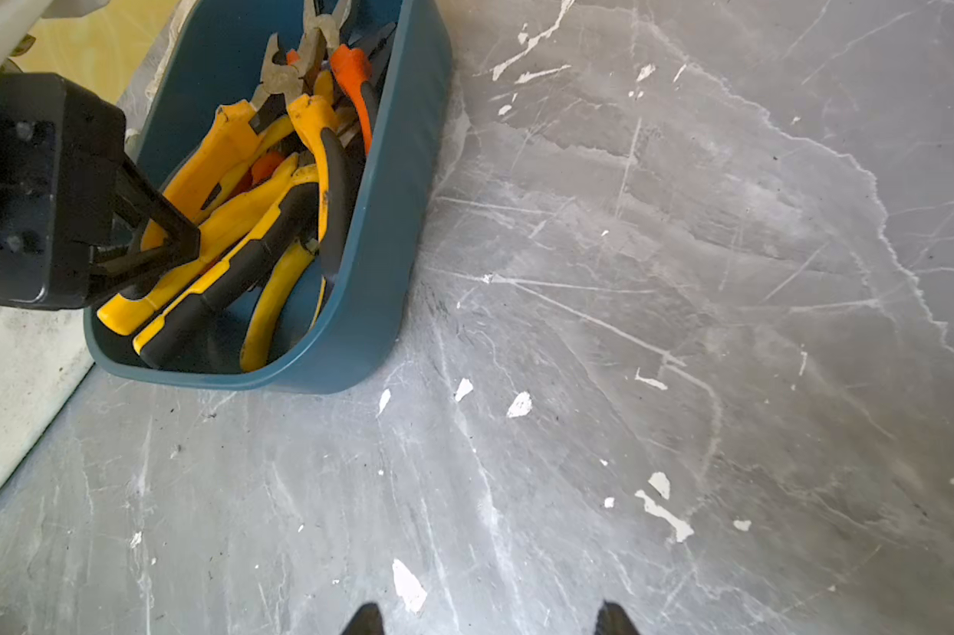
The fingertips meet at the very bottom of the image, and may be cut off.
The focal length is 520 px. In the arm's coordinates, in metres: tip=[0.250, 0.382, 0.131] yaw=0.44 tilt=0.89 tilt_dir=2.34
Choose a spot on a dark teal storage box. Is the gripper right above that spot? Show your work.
Dark teal storage box: at (327, 356)
Spot straight below the gripper: (596, 591)
Gap right in the image ~ -0.096 m
Gap up in the image ~ 0.084 m
Image right, in the arm's axes = (cos(yaw), sin(yaw)) = (cos(0.44), sin(0.44)) = (0.905, 0.426)
Image up, in the arm's axes = (-sin(yaw), cos(yaw)) = (-0.426, 0.905)
Move = gap right * image right + gap up * image up = -0.096 * (0.905, 0.426) + 0.084 * (-0.426, 0.905) = (-0.123, 0.035) m
Goal = tip + move = (0.250, 0.382) + (-0.123, 0.035) = (0.127, 0.417) m
Distance to move = sqrt((-0.123)**2 + 0.035**2) = 0.128 m
Lined up (within 0.02 m)? 0.128 >= 0.02, so no
